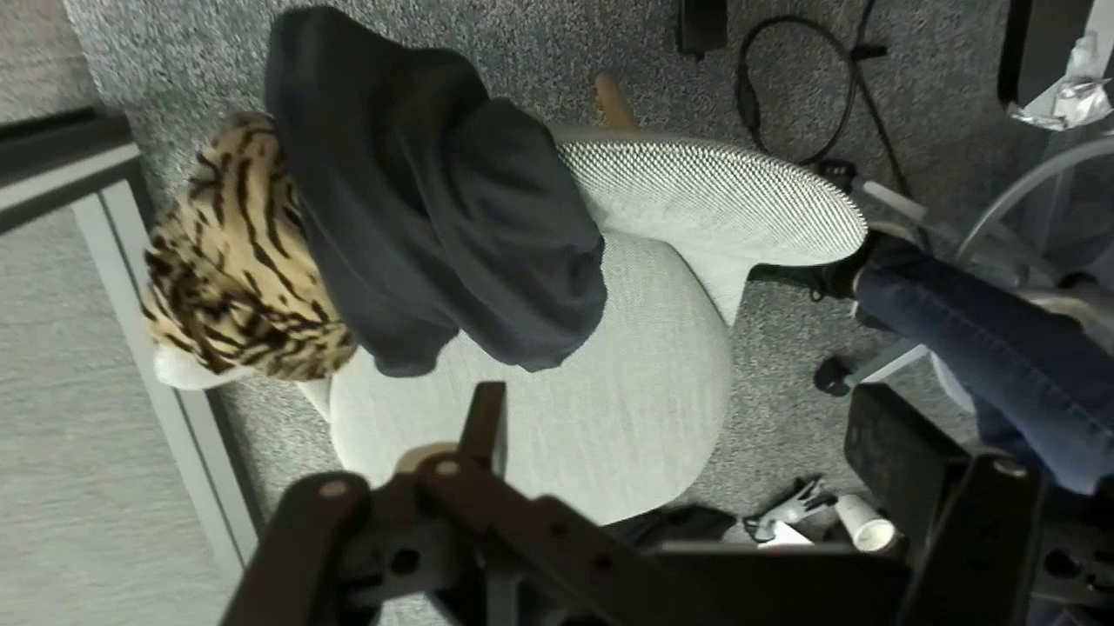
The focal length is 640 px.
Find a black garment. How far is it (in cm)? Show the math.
Position in the image: (454, 240)
Opposite edges: (308, 243), (545, 128)
Apparent size = √((545 − 308)² + (243 − 128)²) = 263 px
Physical size ≈ 10.5 cm
Distance = focal length × physical size / apparent size = 640 × 10.5 / 263 = 25.6 cm
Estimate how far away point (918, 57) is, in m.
1.07
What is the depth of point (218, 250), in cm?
26.0
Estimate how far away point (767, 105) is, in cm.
108.0
